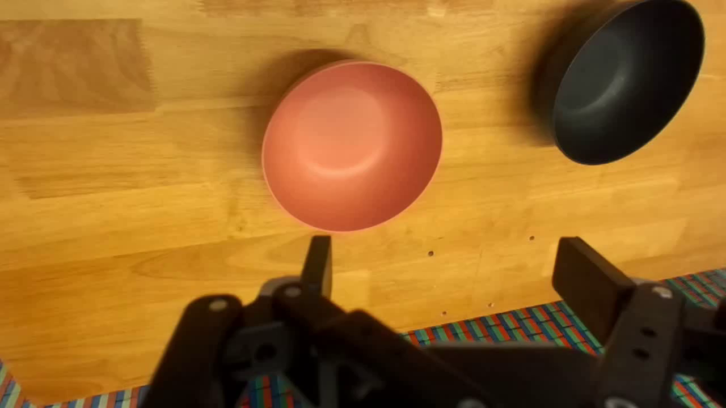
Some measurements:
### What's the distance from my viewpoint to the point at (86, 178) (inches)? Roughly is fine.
It's 15 inches away.

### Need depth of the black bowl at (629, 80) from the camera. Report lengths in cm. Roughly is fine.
48 centimetres or so.

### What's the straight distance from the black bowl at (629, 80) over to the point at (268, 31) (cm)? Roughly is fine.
roughly 41 centimetres

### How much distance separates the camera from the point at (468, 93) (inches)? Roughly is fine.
It's roughly 17 inches from the lens.

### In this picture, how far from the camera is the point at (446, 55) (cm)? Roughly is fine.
The point at (446, 55) sits about 41 centimetres away.

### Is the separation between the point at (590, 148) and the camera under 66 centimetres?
yes

